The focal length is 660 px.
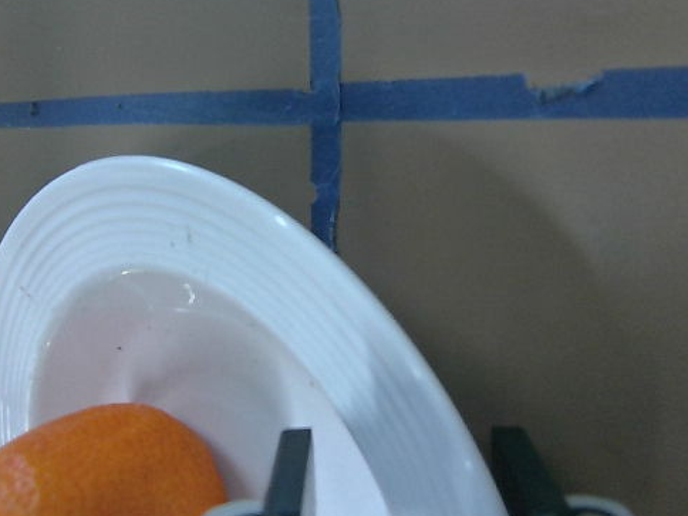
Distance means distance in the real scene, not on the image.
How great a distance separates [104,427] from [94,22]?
0.135 metres

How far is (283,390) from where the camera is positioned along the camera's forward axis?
174mm

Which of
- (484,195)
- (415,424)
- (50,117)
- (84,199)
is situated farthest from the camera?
(50,117)

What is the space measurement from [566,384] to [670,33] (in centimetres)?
7.6

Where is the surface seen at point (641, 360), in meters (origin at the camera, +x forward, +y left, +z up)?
(0.138, -0.062, -0.021)

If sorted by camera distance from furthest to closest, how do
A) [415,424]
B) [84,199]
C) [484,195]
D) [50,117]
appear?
[50,117] > [84,199] > [484,195] > [415,424]

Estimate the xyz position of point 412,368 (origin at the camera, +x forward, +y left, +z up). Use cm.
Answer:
(12.4, -1.3, -2.1)

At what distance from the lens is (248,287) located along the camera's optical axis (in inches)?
5.84

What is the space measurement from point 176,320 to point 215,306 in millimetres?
19

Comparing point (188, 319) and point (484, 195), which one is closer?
point (484, 195)

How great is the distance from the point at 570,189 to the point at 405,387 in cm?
5.6

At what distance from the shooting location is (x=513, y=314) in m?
0.152

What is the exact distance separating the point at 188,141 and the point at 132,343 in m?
0.064

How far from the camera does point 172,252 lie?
16.3 cm

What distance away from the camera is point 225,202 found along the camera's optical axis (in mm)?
149

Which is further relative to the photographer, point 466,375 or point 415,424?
point 466,375

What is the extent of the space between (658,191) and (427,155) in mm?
52

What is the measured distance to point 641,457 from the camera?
14.1cm

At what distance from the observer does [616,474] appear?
14.5 cm

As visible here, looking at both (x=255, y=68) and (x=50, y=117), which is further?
(x=50, y=117)

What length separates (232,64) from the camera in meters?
0.190

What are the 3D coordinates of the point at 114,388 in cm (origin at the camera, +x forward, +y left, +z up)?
(20.7, 7.1, -4.0)

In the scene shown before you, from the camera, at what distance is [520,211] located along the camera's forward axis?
14.7cm
